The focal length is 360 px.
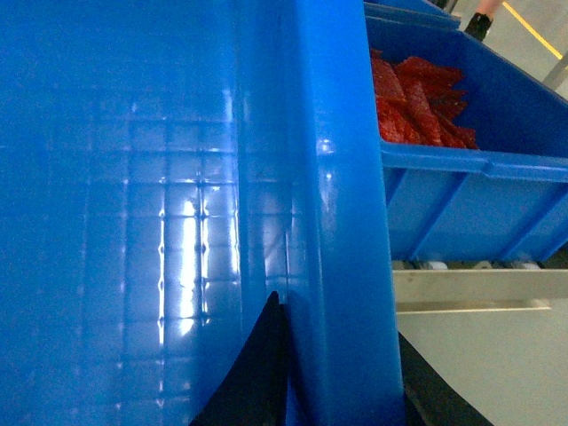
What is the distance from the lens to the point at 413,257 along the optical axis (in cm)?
45.5

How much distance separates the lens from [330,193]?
0.220ft

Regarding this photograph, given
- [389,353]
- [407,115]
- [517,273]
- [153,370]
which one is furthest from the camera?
[407,115]

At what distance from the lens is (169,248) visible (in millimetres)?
208

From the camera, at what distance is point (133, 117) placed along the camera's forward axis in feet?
0.73

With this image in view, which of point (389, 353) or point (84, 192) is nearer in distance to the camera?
point (389, 353)

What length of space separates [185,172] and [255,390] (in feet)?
0.60

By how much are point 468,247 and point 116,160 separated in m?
0.42

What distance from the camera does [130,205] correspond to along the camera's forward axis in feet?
0.70

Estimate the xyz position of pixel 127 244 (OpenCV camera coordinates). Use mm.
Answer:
(-95, 14, 206)

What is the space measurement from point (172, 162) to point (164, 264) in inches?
2.51

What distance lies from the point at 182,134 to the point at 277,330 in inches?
7.17

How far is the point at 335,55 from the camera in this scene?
7.2 cm

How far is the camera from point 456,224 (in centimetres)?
41.5

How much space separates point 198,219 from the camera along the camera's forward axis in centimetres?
21.5

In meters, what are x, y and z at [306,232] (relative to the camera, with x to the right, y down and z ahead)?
(0.003, 0.002, 0.070)

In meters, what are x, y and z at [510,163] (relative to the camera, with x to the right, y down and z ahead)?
(0.212, -0.055, 0.340)

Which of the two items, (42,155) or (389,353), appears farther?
(42,155)

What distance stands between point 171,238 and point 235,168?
0.192 ft

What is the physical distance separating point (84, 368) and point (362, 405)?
0.588ft

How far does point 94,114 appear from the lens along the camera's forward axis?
220 millimetres

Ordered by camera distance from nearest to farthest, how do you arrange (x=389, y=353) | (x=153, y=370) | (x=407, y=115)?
(x=389, y=353) → (x=153, y=370) → (x=407, y=115)
